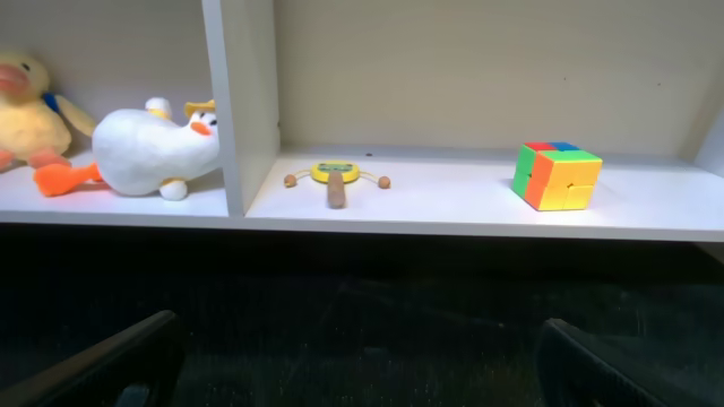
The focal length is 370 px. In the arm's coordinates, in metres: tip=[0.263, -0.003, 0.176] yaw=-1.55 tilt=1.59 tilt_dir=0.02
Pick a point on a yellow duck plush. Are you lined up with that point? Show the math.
Yellow duck plush: at (34, 130)
Where the gripper would land if it went straight down: below the picture
Offset right in the picture ≈ -0.339 m
Offset up in the picture ≈ 0.288 m
Picture right, in the arm's axes = (cos(yaw), sin(yaw)) = (cos(-1.55), sin(-1.55)) = (0.021, -1.000)
Picture up, in the arm's axes = (-sin(yaw), cos(yaw)) = (1.000, 0.021)
Move = offset right · picture right + offset up · picture up = -0.339 · (0.021, -1.000) + 0.288 · (1.000, 0.021) = (0.281, 0.345) m
Target = tip + move = (0.263, -0.003) + (0.281, 0.345) = (0.544, 0.342) m
Distance to move = √(0.281² + 0.345²) = 0.445 m
Lined up (within 0.02 m)? 0.445 ≥ 0.02, so no
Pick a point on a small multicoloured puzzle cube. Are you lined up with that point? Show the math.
Small multicoloured puzzle cube: at (557, 169)
Where the gripper would land if it went straight down: below the picture
Offset right in the picture ≈ 0.166 m
Offset up in the picture ≈ 0.228 m
Picture right, in the arm's axes = (cos(yaw), sin(yaw)) = (cos(-1.55), sin(-1.55)) = (0.021, -1.000)
Picture up, in the arm's axes = (-sin(yaw), cos(yaw)) = (1.000, 0.021)
Move = offset right · picture right + offset up · picture up = 0.166 · (0.021, -1.000) + 0.228 · (1.000, 0.021) = (0.231, -0.161) m
Target = tip + move = (0.263, -0.003) + (0.231, -0.161) = (0.494, -0.164) m
Distance to move = √(0.231² + (-0.161)²) = 0.282 m
Lined up (within 0.02 m)? 0.282 ≥ 0.02, so no
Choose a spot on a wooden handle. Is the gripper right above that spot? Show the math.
Wooden handle: at (335, 184)
Where the gripper would land if it went straight down: below the picture
Offset right in the picture ≈ -0.029 m
Offset up in the picture ≈ 0.250 m
Picture right, in the arm's axes = (cos(yaw), sin(yaw)) = (cos(-1.55), sin(-1.55)) = (0.021, -1.000)
Picture up, in the arm's axes = (-sin(yaw), cos(yaw)) = (1.000, 0.021)
Move = offset right · picture right + offset up · picture up = -0.029 · (0.021, -1.000) + 0.250 · (1.000, 0.021) = (0.249, 0.034) m
Target = tip + move = (0.263, -0.003) + (0.249, 0.034) = (0.512, 0.031) m
Distance to move = √(0.249² + 0.034²) = 0.251 m
Lined up (within 0.02 m)? 0.251 ≥ 0.02, so no
